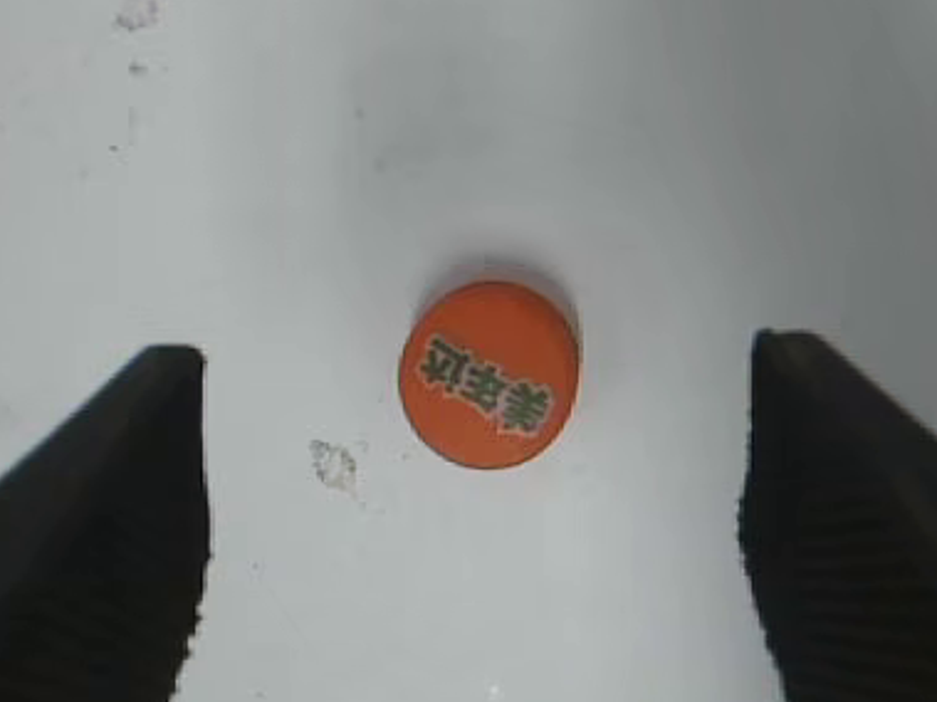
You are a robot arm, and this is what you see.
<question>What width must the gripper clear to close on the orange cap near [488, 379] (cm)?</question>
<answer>2.8 cm.</answer>
